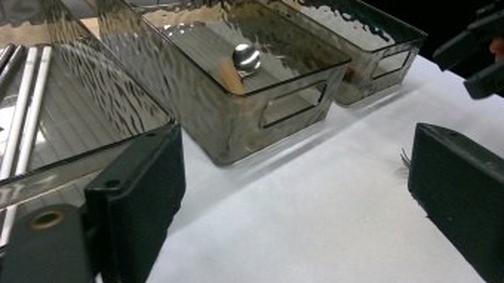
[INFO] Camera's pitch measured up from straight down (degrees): 48°
